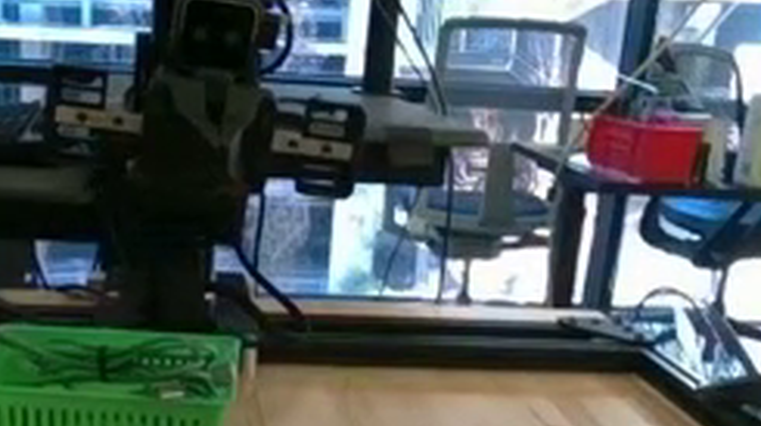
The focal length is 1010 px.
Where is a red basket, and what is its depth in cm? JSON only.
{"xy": [647, 150], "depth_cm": 227.5}
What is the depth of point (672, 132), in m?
2.252
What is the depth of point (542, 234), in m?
3.079
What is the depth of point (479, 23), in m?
3.137
